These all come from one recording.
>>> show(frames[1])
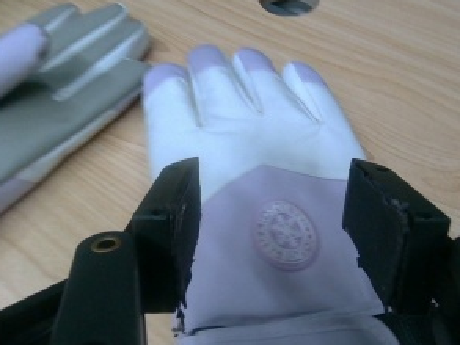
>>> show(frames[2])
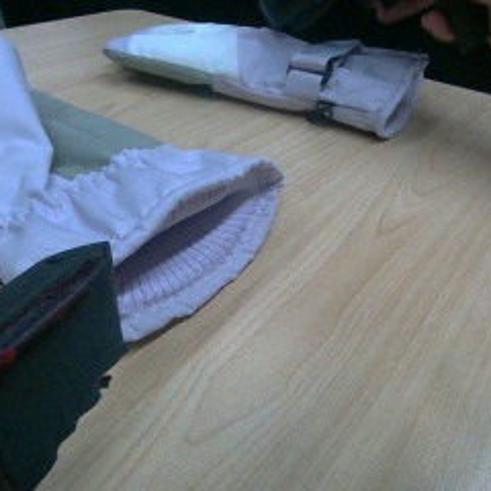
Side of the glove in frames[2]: right.
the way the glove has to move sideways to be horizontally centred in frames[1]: right.
